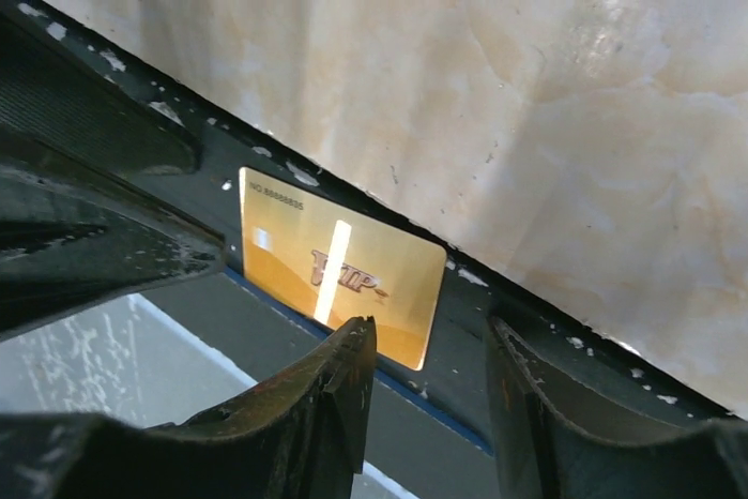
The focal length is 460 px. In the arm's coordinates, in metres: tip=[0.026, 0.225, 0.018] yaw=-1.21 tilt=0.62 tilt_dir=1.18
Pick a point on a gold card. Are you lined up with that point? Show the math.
Gold card: pixel (335, 262)
Where the gripper would land if lowered straight down: (437, 311)
Error right in the image ~ -0.041 m
Error up in the image ~ 0.009 m
Image right, in the arm's axes = (cos(yaw), sin(yaw)) = (cos(-1.21), sin(-1.21)) = (0.353, -0.936)
Image up, in the arm's axes = (-sin(yaw), cos(yaw)) = (0.936, 0.353)
Move = error right * image right + error up * image up = -0.041 * (0.353, -0.936) + 0.009 * (0.936, 0.353) = (-0.006, 0.042) m
Goal = tip + move = (0.026, 0.225) + (-0.006, 0.042) = (0.020, 0.267) m
Distance to move = sqrt((-0.006)**2 + 0.042**2) = 0.042 m
Lined up (within 0.02 m)? 0.042 >= 0.02, so no
